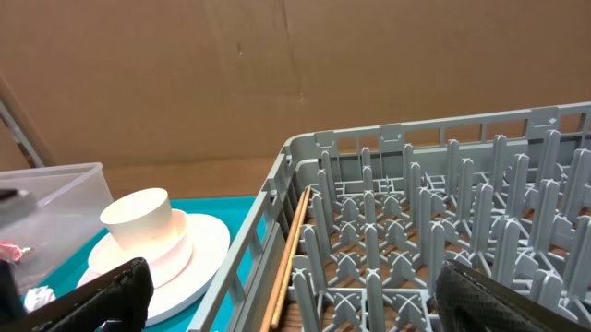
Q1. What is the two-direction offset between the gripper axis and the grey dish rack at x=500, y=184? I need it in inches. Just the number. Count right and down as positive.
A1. (+10.5, +4.4)

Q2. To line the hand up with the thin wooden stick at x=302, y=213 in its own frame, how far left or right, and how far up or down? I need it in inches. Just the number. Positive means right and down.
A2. (+0.4, +6.1)

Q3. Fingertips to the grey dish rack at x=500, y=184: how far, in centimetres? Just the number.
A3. 39.5

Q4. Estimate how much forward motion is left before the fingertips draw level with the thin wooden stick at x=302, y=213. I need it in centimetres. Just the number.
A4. 26.7

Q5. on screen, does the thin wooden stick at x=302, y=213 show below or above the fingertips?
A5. above

